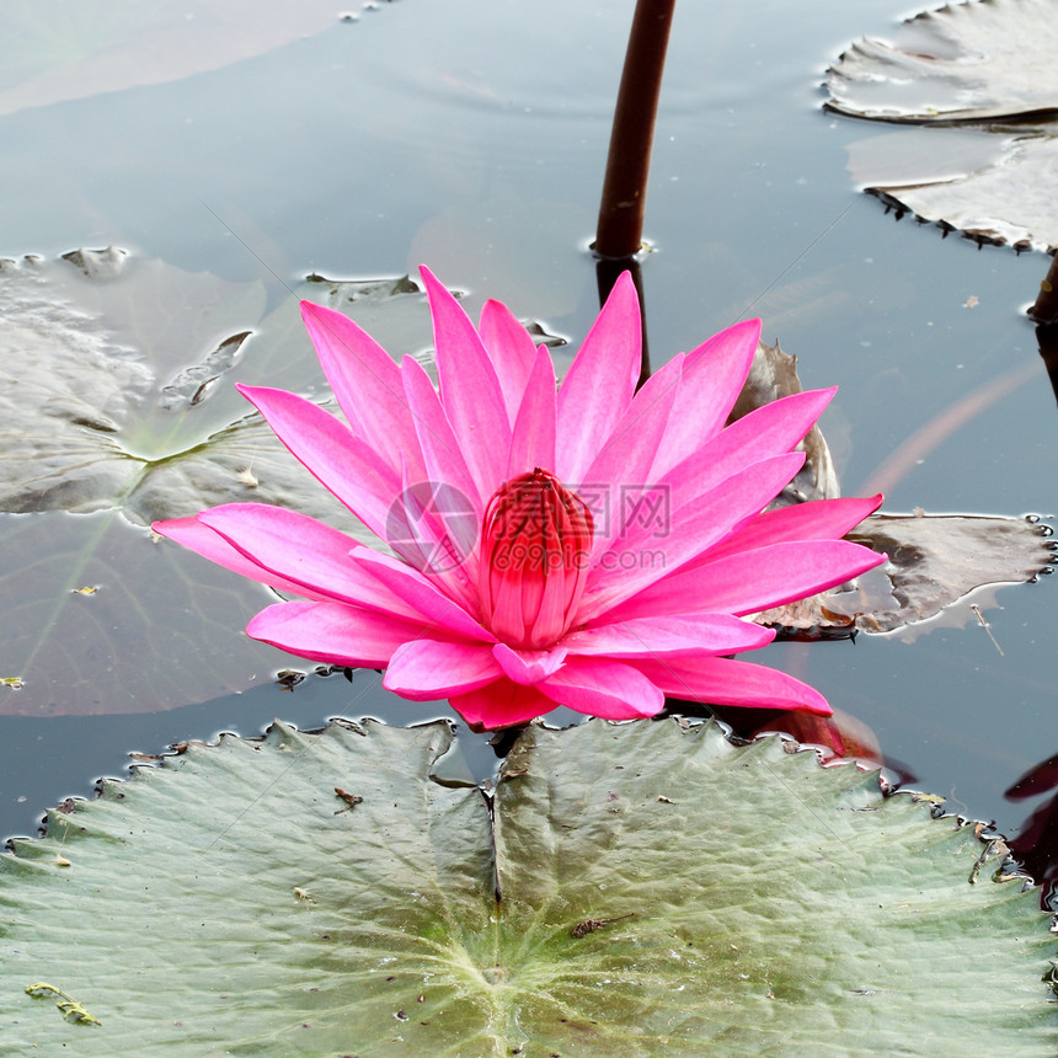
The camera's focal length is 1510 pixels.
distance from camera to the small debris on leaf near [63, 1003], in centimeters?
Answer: Roughly 29 cm.
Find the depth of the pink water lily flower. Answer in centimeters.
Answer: Roughly 32 cm.
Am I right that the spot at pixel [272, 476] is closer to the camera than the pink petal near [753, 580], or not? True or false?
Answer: False.
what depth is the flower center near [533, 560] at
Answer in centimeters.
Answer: Roughly 31 cm.
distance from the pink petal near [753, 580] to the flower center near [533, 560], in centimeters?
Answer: Roughly 5 cm.
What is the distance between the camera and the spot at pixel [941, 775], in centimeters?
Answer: Roughly 37 cm.
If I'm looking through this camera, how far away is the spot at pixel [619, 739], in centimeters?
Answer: Roughly 35 cm.
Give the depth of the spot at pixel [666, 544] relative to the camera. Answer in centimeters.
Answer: Roughly 33 cm.
